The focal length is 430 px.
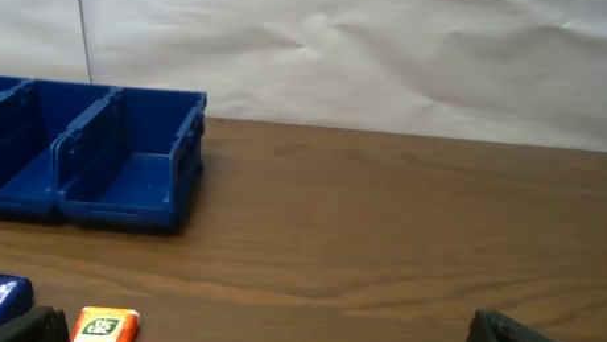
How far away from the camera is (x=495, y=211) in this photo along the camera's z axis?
470mm

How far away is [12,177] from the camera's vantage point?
41.3 cm

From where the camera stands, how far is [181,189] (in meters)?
0.378

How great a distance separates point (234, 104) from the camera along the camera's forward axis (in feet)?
1.916

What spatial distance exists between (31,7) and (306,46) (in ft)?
1.146

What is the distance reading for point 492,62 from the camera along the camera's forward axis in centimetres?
55.7

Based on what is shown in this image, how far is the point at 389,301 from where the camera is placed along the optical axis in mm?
337

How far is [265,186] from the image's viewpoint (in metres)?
0.464

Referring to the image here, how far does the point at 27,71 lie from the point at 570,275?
670 mm

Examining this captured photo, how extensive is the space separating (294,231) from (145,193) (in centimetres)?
15.4

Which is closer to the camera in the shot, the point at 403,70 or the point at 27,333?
the point at 27,333

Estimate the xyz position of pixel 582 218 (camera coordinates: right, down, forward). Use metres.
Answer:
(0.296, 0.051, 0.480)

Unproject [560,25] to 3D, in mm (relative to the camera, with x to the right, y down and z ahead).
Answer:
(302, -172, 535)

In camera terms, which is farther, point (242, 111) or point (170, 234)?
point (242, 111)

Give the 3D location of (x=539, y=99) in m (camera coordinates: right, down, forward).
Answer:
(0.304, -0.092, 0.583)

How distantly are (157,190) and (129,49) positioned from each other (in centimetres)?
22.7

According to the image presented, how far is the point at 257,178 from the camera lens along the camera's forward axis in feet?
1.562

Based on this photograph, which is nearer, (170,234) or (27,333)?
(27,333)

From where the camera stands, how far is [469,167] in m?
0.557

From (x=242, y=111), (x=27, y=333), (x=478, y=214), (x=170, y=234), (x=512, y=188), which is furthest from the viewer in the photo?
(x=242, y=111)

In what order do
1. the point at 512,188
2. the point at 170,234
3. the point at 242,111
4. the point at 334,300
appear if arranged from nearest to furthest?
the point at 334,300
the point at 170,234
the point at 512,188
the point at 242,111

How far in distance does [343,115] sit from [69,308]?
1.342ft

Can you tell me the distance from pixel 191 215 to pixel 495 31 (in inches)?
16.43
